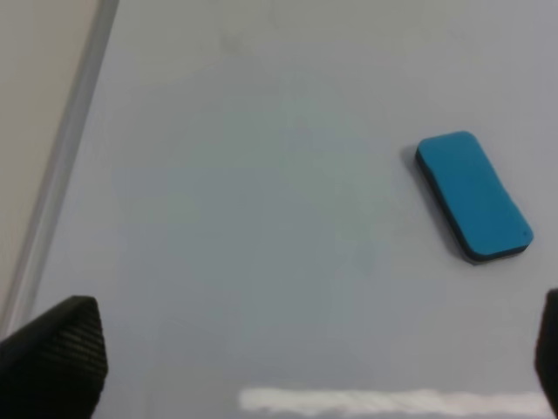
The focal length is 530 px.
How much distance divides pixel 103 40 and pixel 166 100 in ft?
0.289

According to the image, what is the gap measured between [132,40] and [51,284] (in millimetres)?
226

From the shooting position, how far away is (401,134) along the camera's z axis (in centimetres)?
44.2

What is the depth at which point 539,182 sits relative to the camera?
1.395ft

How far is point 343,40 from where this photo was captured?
1.574 feet

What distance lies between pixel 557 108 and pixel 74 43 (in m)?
0.421

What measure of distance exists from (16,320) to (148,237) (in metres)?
0.105

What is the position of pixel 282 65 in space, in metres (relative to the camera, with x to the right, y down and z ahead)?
(0.003, -0.123, 0.468)

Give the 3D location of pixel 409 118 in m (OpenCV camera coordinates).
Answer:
(0.110, -0.074, 0.448)

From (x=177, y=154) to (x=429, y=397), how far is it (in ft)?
0.852

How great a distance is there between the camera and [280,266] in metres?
0.395

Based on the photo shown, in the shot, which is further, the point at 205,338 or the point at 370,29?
the point at 370,29

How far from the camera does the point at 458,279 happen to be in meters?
0.392

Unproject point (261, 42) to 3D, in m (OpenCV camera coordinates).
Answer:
(-0.015, -0.147, 0.478)

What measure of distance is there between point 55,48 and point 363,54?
269 millimetres

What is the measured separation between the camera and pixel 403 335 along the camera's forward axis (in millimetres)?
374

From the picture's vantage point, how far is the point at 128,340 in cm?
36.9

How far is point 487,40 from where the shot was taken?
0.481 m

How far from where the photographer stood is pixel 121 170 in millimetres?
425
